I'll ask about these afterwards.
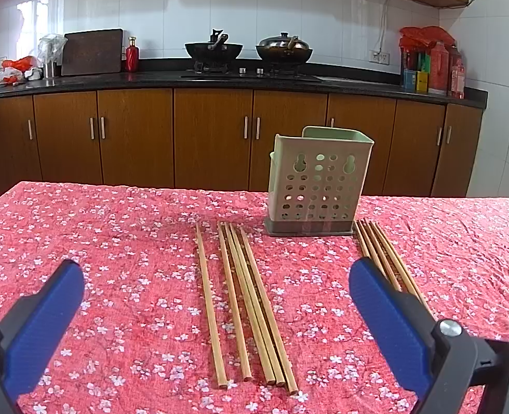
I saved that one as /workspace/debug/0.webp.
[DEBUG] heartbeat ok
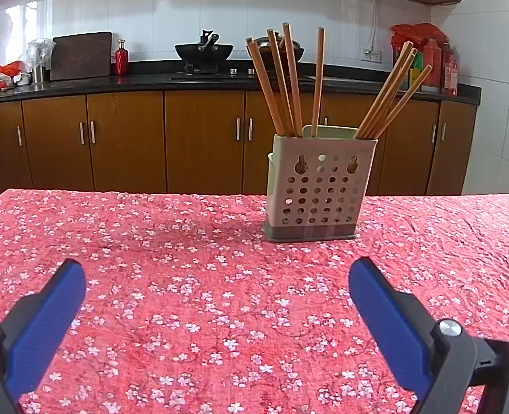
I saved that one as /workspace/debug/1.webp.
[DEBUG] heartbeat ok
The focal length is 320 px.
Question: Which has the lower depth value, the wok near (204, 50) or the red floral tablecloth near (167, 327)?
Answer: red floral tablecloth

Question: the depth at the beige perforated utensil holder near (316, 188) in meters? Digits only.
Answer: 0.4

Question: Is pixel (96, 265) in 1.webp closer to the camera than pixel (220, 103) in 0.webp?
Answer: yes

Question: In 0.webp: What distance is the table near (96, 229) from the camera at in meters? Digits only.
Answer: 0.4

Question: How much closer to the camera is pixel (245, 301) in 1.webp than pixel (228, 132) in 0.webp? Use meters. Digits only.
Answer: 1.2

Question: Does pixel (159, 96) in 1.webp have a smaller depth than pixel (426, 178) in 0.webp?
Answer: yes

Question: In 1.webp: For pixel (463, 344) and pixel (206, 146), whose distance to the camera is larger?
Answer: pixel (206, 146)

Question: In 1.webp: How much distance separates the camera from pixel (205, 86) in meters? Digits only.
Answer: 1.4

